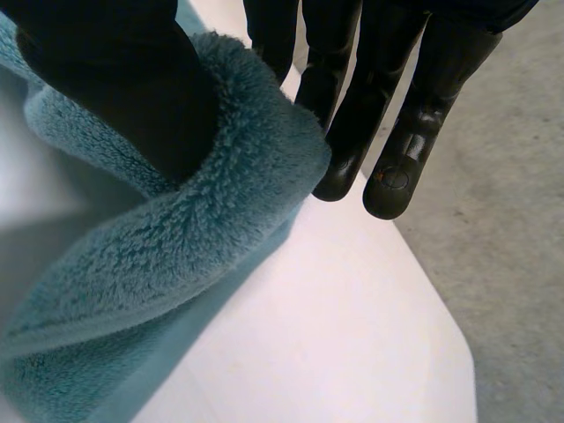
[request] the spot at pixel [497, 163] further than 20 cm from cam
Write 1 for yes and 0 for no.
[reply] 1
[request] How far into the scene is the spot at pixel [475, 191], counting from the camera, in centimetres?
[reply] 58.9 cm.
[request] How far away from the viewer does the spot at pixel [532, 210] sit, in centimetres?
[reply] 55.8 cm.
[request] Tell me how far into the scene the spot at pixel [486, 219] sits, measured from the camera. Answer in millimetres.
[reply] 590 mm.
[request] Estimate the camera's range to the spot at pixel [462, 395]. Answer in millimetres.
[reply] 506 mm.
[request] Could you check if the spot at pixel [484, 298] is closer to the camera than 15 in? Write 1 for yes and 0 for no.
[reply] 0
